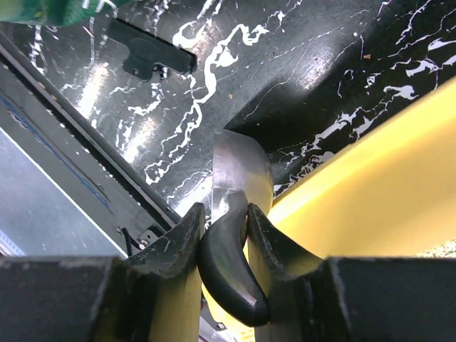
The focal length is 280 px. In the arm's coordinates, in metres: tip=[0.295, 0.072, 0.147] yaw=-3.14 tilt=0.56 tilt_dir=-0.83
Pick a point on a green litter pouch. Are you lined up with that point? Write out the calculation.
Green litter pouch: pixel (32, 12)
Going straight down, the gripper lands at: (240, 193)
Error right in the image: about -0.155 m
Error up in the image: about 0.099 m
Image right, in the arm's axes = (cos(yaw), sin(yaw)) = (cos(-3.14), sin(-3.14)) = (-1.000, -0.002)
Image up, in the arm's axes = (-sin(yaw), cos(yaw)) = (0.002, -1.000)
Move = error right * image right + error up * image up = -0.155 * (-1.000, -0.002) + 0.099 * (0.002, -1.000) = (0.155, -0.099) m
Goal = tip + move = (0.295, 0.072) + (0.155, -0.099) = (0.450, -0.027) m
Distance to move = sqrt(0.155^2 + (-0.099)^2) = 0.184 m
Lined up (within 0.02 m)? 0.184 >= 0.02, so no
